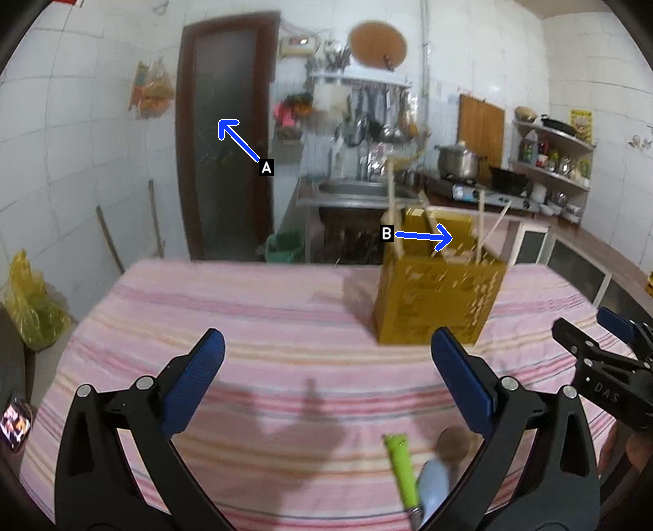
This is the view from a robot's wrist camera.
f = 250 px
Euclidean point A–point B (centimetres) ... 150.2
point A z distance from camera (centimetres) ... 128.6
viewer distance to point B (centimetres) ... 32.1
